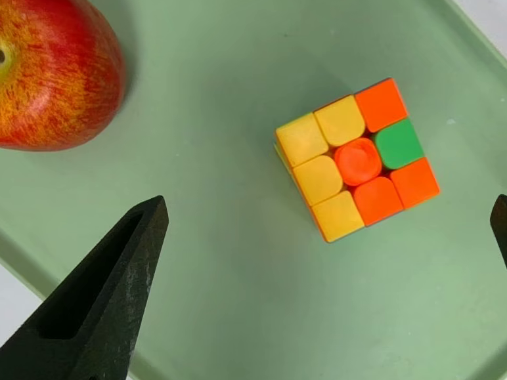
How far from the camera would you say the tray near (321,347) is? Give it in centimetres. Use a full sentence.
Along the camera's viewing axis, the tray near (321,347) is 25.3 centimetres out.
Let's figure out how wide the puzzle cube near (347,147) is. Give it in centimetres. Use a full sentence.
To grasp the puzzle cube near (347,147), the gripper must open about 5.6 centimetres.
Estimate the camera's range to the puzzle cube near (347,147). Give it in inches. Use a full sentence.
The camera sees the puzzle cube near (347,147) at a depth of 7.3 inches.
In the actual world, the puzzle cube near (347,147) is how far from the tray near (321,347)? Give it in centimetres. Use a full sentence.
A string stretched from the puzzle cube near (347,147) to the tray near (321,347) would measure 12.6 centimetres.
